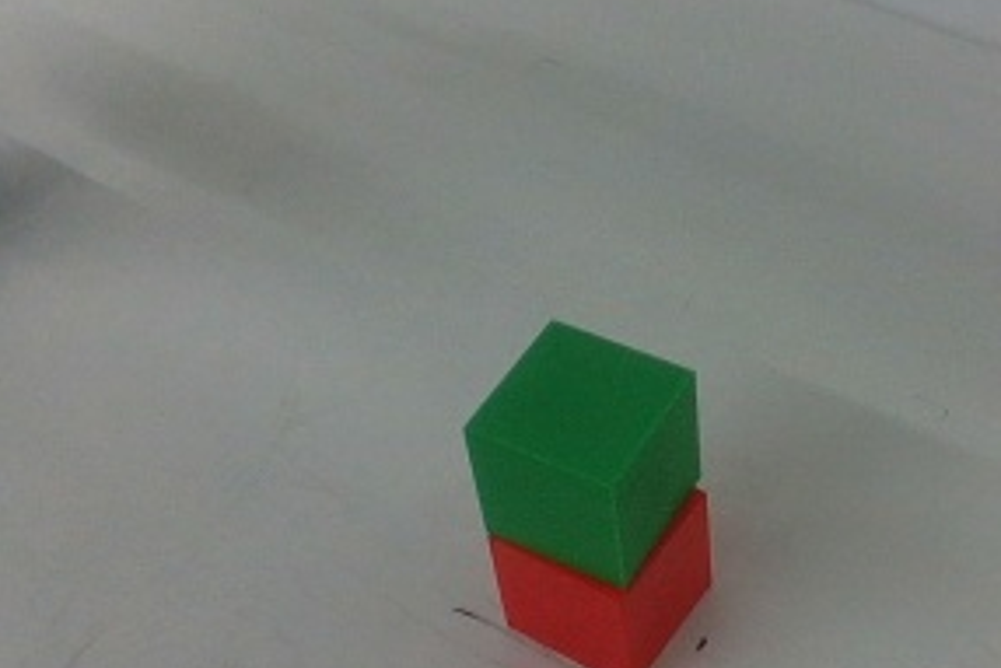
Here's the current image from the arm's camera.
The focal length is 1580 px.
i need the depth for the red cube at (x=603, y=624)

49.3 centimeters.

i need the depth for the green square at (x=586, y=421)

45.5 centimeters.

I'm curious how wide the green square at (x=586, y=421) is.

6.9 centimeters.

